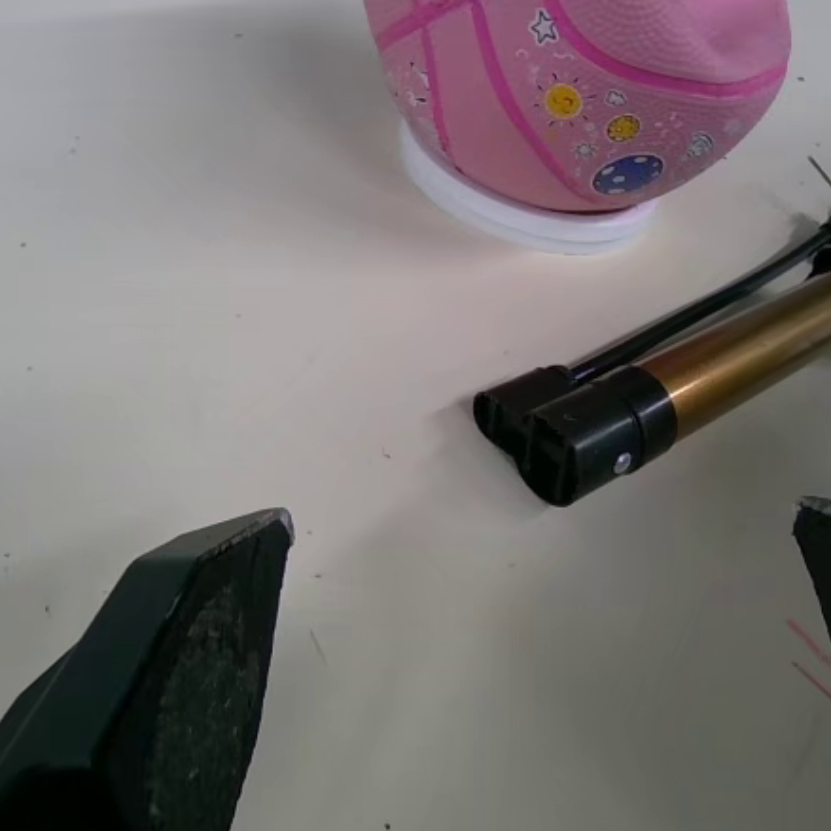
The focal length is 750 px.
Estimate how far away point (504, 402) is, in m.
0.206
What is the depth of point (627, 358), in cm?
25.0
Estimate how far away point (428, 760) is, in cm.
15.0
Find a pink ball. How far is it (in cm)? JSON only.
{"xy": [572, 105], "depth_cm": 22.4}
